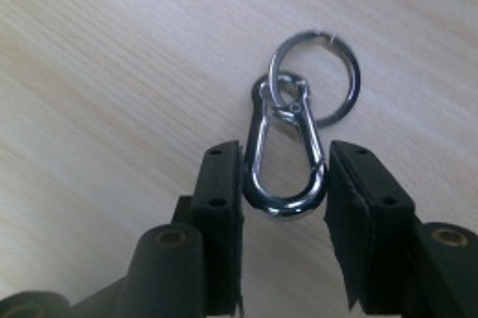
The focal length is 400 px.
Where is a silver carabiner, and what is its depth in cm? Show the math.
Pixel: (284, 208)
Opposite edges: (247, 144), (320, 144)
Size in the image = 320 - 247 = 73 px
Actual size ≈ 1.9 cm
Depth = focal length · actual size / size in the image = 400 · 1.9 / 73 = 10.4 cm
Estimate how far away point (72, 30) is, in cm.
13.2
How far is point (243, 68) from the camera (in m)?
0.130
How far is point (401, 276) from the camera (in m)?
0.078
